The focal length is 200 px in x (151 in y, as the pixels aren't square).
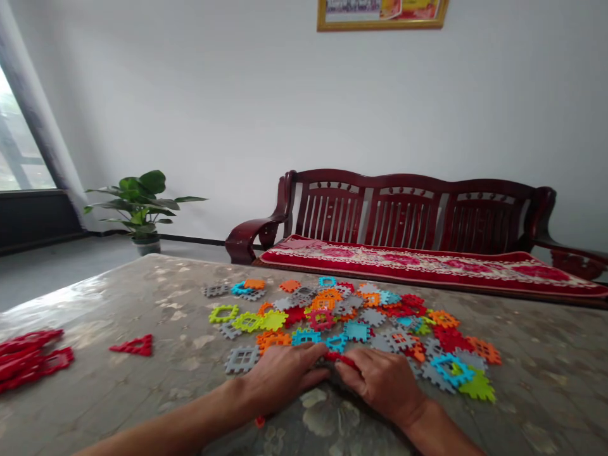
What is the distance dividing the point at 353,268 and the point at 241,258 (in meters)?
0.537

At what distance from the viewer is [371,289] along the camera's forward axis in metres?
0.541

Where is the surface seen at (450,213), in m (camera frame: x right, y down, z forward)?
(0.979, -0.130, 1.210)

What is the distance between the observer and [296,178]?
56.83 inches

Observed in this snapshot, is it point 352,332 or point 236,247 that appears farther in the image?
point 236,247

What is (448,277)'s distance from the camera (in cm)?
82.6

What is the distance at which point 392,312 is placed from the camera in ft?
1.508

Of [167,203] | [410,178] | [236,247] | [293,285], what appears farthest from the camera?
[167,203]

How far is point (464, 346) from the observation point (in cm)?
35.3

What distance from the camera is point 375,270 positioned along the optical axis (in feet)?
2.887

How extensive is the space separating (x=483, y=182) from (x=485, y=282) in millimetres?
875

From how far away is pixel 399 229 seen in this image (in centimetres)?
129.7

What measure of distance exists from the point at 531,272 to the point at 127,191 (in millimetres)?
2626

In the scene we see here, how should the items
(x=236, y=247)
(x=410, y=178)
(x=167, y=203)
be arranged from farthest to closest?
(x=167, y=203), (x=410, y=178), (x=236, y=247)

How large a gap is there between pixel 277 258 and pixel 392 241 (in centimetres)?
80.1

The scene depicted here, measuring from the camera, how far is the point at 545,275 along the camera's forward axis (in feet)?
2.873

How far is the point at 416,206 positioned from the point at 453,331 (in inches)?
42.98

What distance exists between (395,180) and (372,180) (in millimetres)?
147

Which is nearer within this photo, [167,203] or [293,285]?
[293,285]

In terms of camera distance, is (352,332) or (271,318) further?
(271,318)

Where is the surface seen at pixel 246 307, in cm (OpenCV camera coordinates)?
(-13.3, 25.2, 50.4)

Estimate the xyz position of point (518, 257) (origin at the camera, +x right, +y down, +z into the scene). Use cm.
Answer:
(137.7, 25.7, 111.2)

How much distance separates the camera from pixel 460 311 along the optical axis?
1.560ft
